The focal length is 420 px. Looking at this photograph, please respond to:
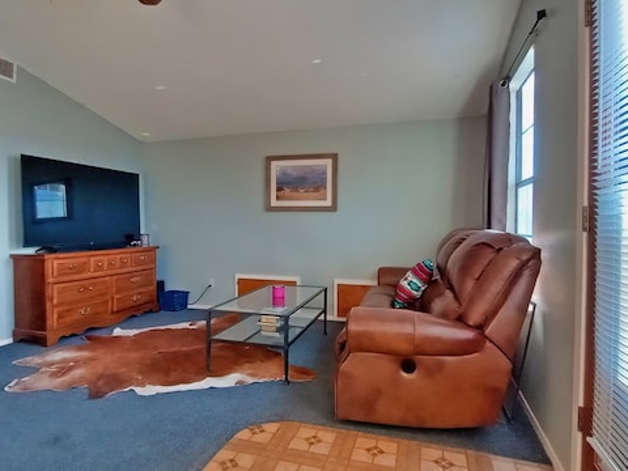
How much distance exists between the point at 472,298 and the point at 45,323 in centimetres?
340

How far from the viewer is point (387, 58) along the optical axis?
3246 mm

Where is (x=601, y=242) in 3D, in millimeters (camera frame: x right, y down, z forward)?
(1006, 25, 1508)

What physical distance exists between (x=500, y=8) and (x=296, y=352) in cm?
280

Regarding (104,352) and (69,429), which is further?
(104,352)

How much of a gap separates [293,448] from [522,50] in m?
2.55

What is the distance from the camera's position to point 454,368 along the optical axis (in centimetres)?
200

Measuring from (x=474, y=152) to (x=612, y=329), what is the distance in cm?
306

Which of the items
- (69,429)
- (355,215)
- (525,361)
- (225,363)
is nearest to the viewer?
(69,429)

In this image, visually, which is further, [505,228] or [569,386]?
[505,228]

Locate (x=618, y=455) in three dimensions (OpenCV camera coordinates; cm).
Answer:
(96, 70, 136)

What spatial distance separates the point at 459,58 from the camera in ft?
10.5

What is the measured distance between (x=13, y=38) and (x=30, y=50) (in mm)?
148

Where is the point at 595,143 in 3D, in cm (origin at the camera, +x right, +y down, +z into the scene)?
(101, -33, 154)

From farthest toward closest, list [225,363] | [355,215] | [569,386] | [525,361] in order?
1. [355,215]
2. [225,363]
3. [525,361]
4. [569,386]

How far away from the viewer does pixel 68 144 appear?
13.5 feet

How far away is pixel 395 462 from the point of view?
6.13ft

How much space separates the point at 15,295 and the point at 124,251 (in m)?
1.03

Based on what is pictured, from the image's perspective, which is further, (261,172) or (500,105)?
(261,172)

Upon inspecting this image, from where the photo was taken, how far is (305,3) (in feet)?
8.84

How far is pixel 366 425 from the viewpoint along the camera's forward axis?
2.19 m

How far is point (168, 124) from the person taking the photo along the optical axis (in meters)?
4.67

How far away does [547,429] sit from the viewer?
78.2 inches
